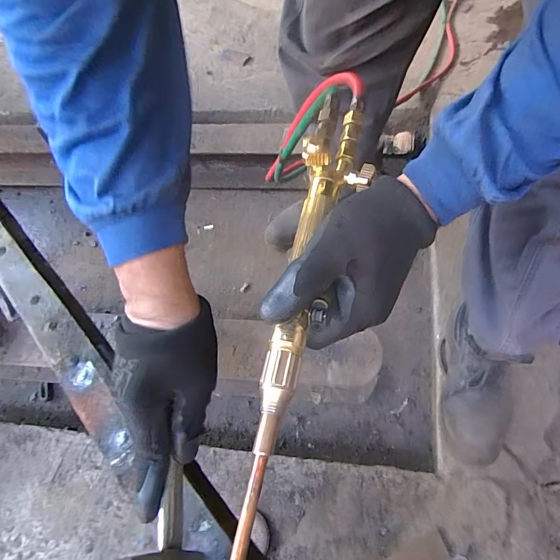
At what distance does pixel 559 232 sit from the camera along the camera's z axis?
36.1 centimetres

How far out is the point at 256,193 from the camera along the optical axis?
46.18 inches

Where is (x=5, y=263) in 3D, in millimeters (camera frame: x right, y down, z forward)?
(-393, -18, 582)

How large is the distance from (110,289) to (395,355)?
77.8cm

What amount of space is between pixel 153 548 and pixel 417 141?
3.996 feet

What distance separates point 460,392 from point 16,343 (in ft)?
2.915

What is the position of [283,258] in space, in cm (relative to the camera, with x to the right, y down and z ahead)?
(1.5, -5.1, 101.7)

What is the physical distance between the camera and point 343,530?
562 millimetres

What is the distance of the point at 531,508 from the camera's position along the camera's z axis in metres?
0.547

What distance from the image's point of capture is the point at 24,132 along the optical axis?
1.242 meters

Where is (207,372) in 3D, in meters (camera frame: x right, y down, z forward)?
(-0.062, 0.084, 0.329)

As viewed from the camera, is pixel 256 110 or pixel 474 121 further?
pixel 256 110

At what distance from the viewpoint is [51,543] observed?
2.055ft

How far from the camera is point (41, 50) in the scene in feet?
0.866

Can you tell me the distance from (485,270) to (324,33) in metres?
0.417

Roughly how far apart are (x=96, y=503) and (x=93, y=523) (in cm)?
3.1

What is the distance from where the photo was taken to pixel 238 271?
102.9cm

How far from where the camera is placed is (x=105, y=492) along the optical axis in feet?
2.171

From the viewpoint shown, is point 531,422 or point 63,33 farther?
point 531,422

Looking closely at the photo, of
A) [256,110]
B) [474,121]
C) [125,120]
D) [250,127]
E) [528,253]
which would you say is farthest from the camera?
[256,110]

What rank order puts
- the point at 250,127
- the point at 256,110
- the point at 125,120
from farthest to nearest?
1. the point at 256,110
2. the point at 250,127
3. the point at 125,120

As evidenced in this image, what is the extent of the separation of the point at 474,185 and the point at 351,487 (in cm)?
54.2
